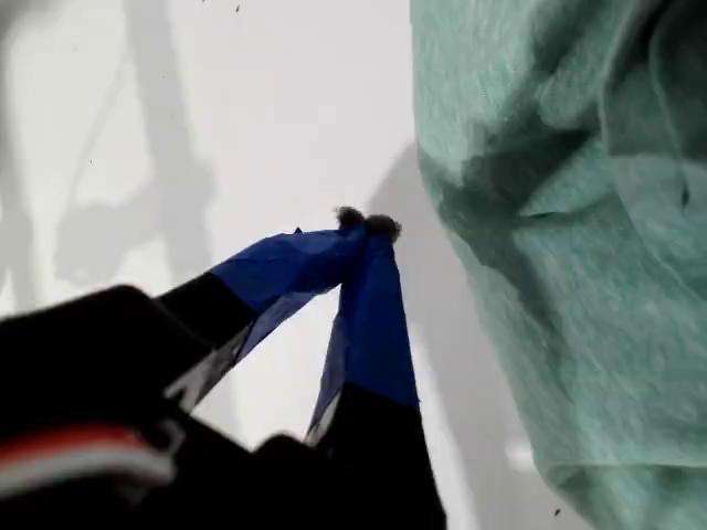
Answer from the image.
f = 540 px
The real-world distance between the point at (x=320, y=108) and the point at (x=90, y=166) is approximately 0.141 meters.
The 3D distance between the point at (x=339, y=55) and the point at (x=210, y=66) comes to 0.061 meters.
Measured point to point, the point at (x=117, y=150) and the point at (x=476, y=486) are 0.217 meters apart.
In this image, the point at (x=117, y=150) is behind the point at (x=339, y=55) by roughly 0.069 meters.
Seen from the camera, the point at (x=74, y=66) lies at a depth of 0.264 meters.
From the viewpoint of this photo, the point at (x=90, y=166) is 0.274 meters away.
